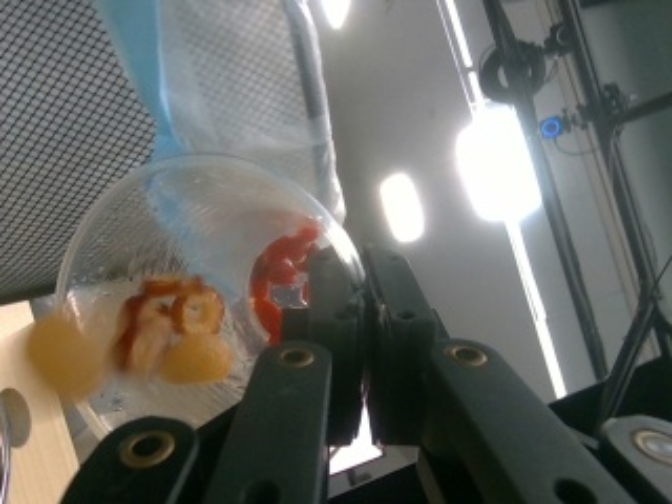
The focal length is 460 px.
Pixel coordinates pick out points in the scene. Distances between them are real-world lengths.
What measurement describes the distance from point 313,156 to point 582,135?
313.2cm

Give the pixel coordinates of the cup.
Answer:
[202, 288]

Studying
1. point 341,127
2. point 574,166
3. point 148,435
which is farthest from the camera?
point 341,127

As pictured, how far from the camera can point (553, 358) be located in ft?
10.530

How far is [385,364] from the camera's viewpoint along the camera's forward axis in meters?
0.078

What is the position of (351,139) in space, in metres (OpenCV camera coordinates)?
(0.113, -0.844, 3.436)

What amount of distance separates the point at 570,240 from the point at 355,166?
1536 millimetres

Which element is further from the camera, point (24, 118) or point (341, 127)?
point (341, 127)

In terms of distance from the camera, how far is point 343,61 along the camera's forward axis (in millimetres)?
3359

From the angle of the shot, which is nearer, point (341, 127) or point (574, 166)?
point (574, 166)

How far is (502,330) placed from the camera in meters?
3.346

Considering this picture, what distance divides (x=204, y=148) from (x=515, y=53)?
307.7 cm

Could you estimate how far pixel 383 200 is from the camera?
3483 millimetres

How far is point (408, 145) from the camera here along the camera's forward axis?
3323mm

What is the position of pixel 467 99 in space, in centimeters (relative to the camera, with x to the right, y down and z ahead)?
(86.4, -101.0, 306.7)

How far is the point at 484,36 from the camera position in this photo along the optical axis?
9.585ft

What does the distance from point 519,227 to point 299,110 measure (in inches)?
124.66

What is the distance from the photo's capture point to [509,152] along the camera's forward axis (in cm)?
301.3
